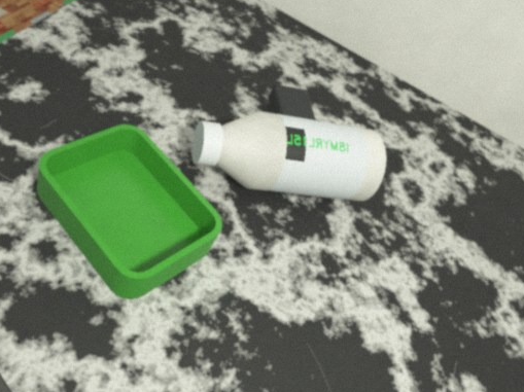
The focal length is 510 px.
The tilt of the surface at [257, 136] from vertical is 54°.
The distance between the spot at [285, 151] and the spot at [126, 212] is 11.4 cm.
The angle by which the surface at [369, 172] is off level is 54°.
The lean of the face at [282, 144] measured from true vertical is 59°.
